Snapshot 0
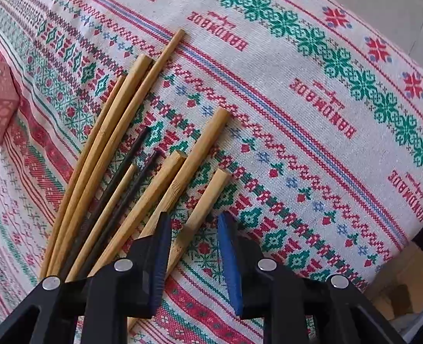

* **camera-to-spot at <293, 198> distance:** 4.5 in
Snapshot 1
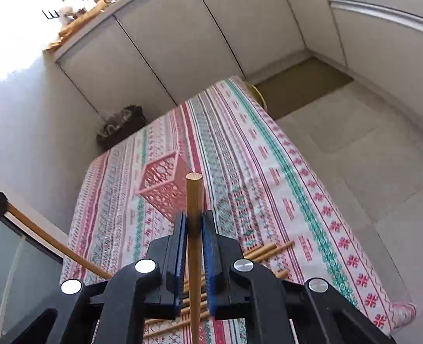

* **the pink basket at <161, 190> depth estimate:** 13.9 in
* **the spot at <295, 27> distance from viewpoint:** 40.7 in
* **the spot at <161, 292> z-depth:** 2.8 in
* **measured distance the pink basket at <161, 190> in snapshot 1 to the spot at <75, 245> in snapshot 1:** 13.9 in
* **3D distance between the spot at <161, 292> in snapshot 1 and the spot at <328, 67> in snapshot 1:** 50.3 in
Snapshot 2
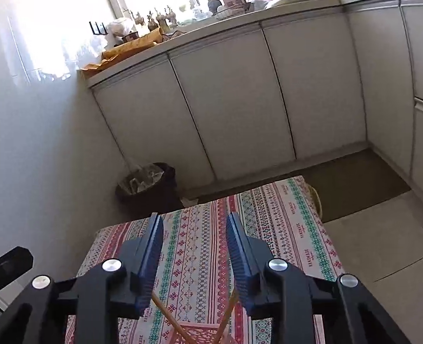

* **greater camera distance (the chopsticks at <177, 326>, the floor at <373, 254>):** the floor
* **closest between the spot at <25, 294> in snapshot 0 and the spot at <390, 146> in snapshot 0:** the spot at <390, 146> in snapshot 0
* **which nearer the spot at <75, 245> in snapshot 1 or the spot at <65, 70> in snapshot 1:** the spot at <75, 245> in snapshot 1
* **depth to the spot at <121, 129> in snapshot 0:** 5.2 in
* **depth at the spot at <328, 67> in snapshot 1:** 40.8 in
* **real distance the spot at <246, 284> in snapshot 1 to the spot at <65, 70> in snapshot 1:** 52.1 in
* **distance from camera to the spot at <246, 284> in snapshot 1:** 2.9 in
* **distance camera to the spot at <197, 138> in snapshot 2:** 41.4 in
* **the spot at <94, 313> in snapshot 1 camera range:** 2.5 in
